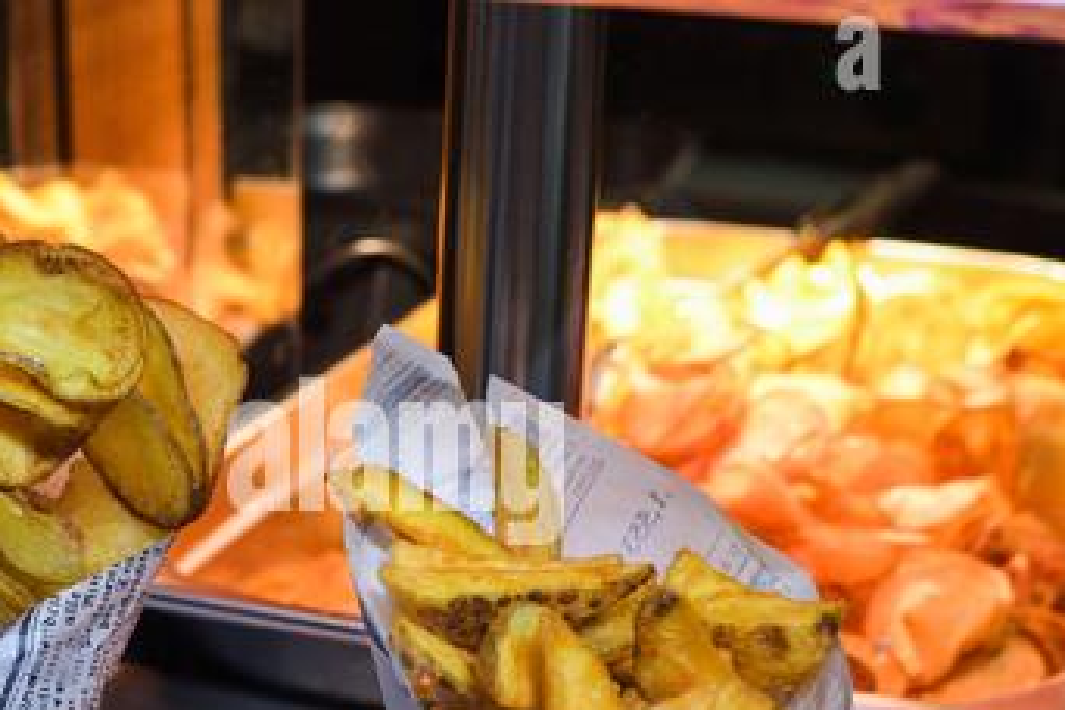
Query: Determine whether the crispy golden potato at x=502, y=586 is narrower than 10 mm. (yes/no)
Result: No.
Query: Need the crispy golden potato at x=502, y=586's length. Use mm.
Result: 68
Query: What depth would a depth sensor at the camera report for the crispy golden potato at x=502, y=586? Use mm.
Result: 899
